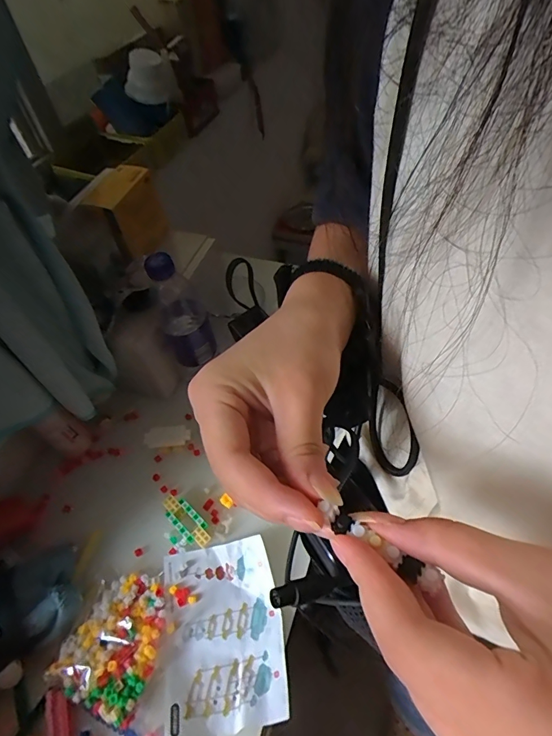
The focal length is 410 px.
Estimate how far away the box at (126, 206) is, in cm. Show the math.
Opposite edges: (97, 175), (164, 241)
Real size ≈ 13.6 cm
Size in the image = √((164 - 97)² + (241 - 175)²) = 94 px
Depth = focal length × real size / size in the image = 410 × 13.6 / 94 = 59.3 cm
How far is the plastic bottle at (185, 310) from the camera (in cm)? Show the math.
Opposite edges: (161, 251), (199, 368)
Real size ≈ 15.4 cm
Size in the image = √((199 - 161)² + (368 - 251)²) = 123 px
Depth = focal length × real size / size in the image = 410 × 15.4 / 123 = 51.3 cm
